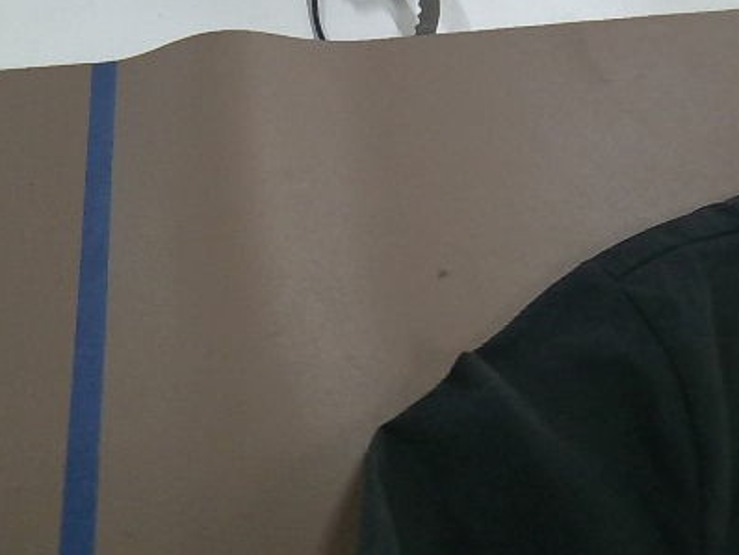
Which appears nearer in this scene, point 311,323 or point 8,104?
point 311,323

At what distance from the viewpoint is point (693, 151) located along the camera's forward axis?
0.337m

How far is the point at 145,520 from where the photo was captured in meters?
0.265

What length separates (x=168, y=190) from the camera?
0.325 meters

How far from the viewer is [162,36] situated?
1.662ft

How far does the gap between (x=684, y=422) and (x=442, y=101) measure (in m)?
0.156

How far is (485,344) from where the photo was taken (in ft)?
0.963

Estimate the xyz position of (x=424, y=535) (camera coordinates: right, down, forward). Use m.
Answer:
(0.016, 0.076, 0.259)

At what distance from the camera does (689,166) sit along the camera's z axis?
0.334 m

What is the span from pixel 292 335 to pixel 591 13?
338mm

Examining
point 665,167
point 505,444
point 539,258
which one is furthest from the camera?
point 665,167

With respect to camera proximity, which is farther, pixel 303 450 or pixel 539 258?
pixel 539 258

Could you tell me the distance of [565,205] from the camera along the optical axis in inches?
12.77

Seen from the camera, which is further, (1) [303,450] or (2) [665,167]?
(2) [665,167]

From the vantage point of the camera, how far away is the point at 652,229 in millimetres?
314

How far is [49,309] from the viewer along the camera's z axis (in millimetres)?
300

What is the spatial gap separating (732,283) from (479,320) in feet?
0.293

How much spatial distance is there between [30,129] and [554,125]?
0.208 metres

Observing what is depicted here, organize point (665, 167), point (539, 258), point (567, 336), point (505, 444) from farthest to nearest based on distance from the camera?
point (665, 167), point (539, 258), point (567, 336), point (505, 444)

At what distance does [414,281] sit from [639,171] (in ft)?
0.332

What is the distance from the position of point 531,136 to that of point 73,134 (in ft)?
0.593

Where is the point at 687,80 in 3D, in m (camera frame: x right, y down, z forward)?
(0.133, -0.082, 0.355)

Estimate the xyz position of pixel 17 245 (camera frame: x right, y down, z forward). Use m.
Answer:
(-0.127, -0.011, 0.312)
